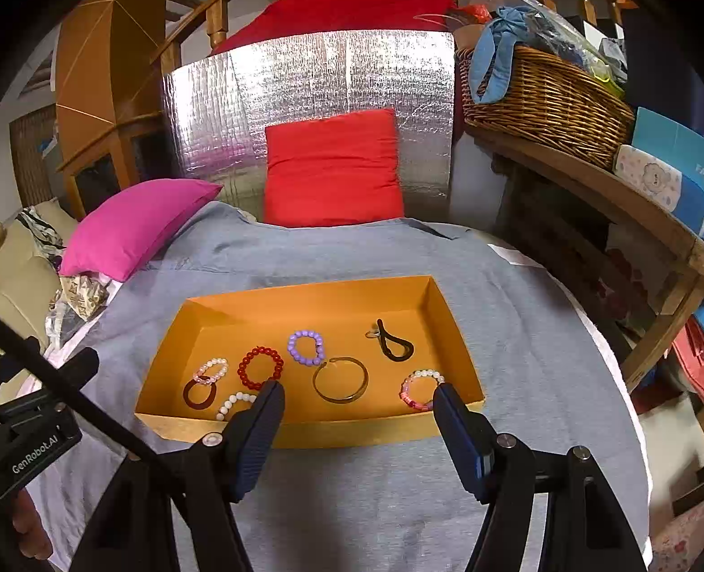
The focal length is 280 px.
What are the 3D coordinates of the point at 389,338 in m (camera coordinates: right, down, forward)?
(0.049, 0.067, 0.351)

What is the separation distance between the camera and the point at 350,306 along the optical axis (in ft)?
1.270

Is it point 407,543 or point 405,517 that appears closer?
point 407,543

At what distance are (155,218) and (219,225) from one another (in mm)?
163

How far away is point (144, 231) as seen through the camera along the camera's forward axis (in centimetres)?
44.5

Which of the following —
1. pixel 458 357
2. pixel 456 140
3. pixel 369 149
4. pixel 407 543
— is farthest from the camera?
pixel 456 140

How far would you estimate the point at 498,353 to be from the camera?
1.052ft

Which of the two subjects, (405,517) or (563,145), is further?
(563,145)

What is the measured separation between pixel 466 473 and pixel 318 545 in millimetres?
203

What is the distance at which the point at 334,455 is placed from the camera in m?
0.237

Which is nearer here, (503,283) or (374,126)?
(503,283)

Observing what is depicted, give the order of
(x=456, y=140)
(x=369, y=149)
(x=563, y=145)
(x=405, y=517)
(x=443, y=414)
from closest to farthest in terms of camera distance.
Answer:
(x=443, y=414)
(x=405, y=517)
(x=563, y=145)
(x=369, y=149)
(x=456, y=140)

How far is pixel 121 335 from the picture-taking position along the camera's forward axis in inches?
15.40

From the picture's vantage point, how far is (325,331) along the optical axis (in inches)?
14.78

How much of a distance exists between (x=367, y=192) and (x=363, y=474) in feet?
2.200

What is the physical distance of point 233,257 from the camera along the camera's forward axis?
0.546 meters

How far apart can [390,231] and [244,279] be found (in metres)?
0.342

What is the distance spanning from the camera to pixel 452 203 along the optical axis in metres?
0.954

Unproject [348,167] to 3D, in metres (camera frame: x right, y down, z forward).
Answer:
(-0.010, -0.336, 0.736)

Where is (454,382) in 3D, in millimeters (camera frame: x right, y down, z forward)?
(114, 105, 278)

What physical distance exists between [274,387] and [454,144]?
3.183 feet

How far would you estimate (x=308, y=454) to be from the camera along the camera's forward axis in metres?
0.239

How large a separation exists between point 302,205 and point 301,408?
58.0cm
